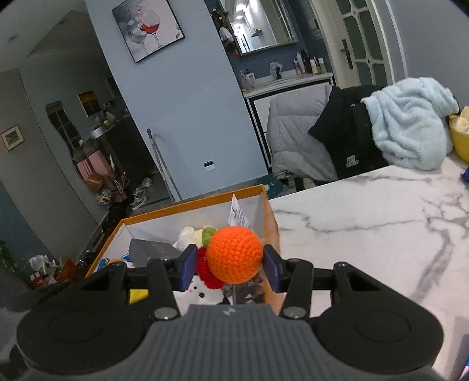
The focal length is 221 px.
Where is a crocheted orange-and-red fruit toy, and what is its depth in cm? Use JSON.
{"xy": [233, 258], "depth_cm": 12.4}
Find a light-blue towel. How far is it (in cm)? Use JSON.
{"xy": [410, 129], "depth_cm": 37.8}
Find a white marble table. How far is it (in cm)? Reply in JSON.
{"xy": [381, 223], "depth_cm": 32.2}
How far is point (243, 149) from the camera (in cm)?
182.3
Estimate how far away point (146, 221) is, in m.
0.40
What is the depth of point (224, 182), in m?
2.00
